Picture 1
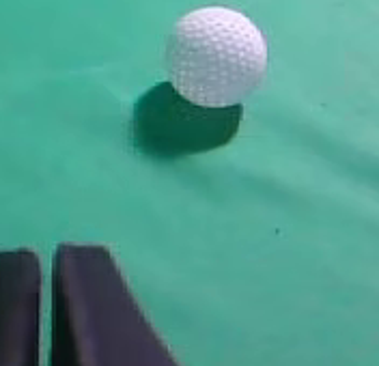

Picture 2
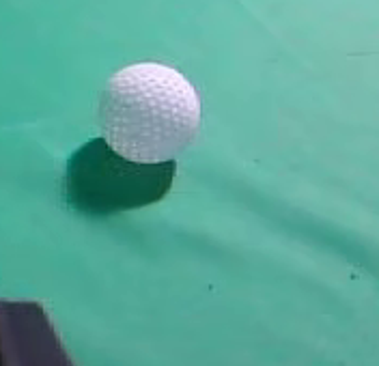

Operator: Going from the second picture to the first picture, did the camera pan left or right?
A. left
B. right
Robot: A
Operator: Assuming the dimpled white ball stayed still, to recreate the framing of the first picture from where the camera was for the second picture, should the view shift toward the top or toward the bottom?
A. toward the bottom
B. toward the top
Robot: A
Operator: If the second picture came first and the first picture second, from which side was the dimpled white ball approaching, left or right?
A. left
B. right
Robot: A
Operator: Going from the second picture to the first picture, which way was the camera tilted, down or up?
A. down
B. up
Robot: A
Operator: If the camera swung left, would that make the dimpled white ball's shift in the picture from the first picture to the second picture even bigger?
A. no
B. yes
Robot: A
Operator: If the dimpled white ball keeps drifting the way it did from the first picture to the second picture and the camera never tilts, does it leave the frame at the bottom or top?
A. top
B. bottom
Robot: B
